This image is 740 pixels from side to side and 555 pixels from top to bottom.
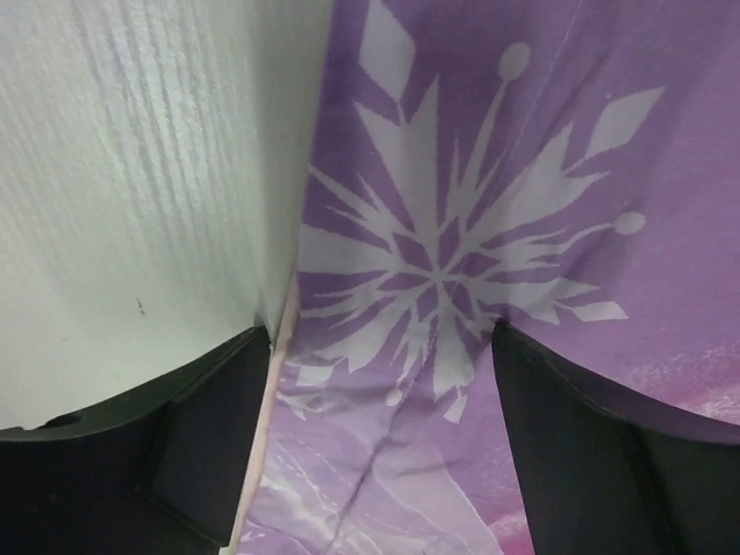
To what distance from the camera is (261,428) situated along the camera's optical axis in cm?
17.2

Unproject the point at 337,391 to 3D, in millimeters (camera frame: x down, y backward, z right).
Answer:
(40, -159, -14)

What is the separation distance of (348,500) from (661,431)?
0.176 meters

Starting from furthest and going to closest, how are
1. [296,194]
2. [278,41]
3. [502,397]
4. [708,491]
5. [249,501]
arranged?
1. [249,501]
2. [502,397]
3. [296,194]
4. [278,41]
5. [708,491]

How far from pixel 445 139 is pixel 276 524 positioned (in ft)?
0.679

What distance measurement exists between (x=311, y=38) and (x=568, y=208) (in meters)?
0.073

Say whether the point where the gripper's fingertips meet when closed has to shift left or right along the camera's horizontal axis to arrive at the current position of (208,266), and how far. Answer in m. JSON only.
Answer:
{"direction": "left", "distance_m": 0.047}

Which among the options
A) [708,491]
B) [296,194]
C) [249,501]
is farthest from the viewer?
[249,501]

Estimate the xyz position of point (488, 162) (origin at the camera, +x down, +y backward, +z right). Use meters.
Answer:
(-0.027, -0.107, 0.027)

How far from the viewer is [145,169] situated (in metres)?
0.107

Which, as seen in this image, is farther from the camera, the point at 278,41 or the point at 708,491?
the point at 278,41

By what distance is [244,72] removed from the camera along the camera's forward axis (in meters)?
0.093

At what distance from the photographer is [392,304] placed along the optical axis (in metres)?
0.135

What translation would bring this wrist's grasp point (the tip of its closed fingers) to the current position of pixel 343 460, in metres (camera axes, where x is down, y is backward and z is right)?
(0.057, -0.039, -0.014)

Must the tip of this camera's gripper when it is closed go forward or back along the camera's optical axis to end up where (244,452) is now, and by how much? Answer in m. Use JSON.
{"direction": "back", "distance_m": 0.026}

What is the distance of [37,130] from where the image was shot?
10.0cm

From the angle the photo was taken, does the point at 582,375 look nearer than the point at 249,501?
Yes

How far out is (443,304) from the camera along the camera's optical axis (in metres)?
0.135

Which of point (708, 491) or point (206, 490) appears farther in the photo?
point (206, 490)

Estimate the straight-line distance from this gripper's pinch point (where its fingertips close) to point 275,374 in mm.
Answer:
38

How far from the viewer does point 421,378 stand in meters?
0.155

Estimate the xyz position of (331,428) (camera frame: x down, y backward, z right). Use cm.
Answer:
(5.8, -17.5, -1.7)

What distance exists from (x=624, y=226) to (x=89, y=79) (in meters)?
0.131

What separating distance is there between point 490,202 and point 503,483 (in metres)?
0.142

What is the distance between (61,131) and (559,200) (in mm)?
118

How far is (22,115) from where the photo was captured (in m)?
0.098

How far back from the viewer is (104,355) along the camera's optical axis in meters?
0.146
